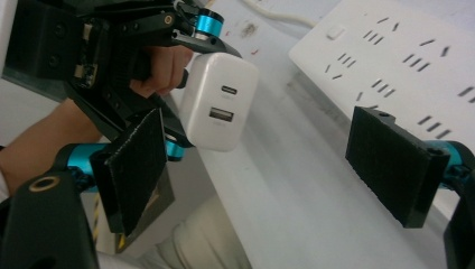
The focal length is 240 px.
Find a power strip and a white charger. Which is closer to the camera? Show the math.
Power strip: pixel (383, 56), depth ~ 18.0 cm
White charger: pixel (223, 77), depth ~ 11.7 cm
Depths: 11.7 < 18.0
Closer to the camera: white charger
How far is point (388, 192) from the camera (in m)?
0.086
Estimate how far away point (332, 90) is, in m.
0.198
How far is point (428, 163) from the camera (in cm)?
6.9
